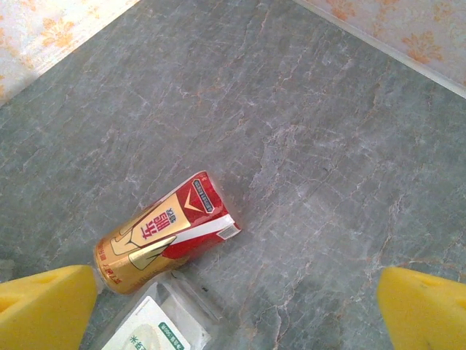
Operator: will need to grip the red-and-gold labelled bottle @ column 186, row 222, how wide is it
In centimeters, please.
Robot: Around 7 centimeters, I'd say.
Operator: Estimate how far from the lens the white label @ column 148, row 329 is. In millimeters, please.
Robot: Depth: 248 millimeters.
